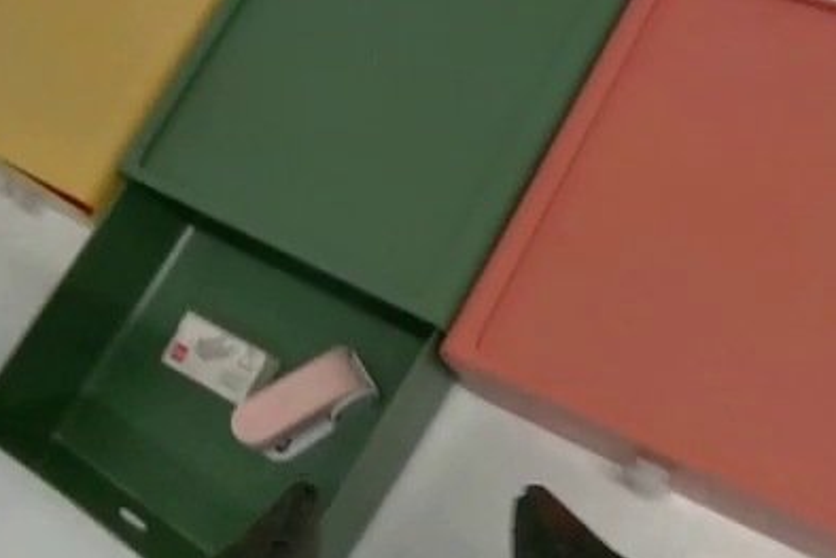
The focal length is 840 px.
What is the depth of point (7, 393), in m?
0.408
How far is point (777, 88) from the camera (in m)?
0.330
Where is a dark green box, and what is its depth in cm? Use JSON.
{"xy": [395, 75], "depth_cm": 37.5}
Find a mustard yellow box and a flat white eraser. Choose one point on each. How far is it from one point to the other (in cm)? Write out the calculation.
Mustard yellow box: pixel (77, 11), depth ≈ 43.1 cm
Flat white eraser: pixel (221, 355), depth ≈ 41.8 cm
Offset in the image plane ≈ 19.6 cm
Depth offset = 43.1 − 41.8 = 1.3 cm
Straight-line distance = √(offset in the image plane² + depth offset²) = √(19.6² + 1.3²) = 19.6 cm
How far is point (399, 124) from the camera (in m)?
0.367
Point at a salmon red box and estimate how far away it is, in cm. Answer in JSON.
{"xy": [798, 245], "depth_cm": 31.3}
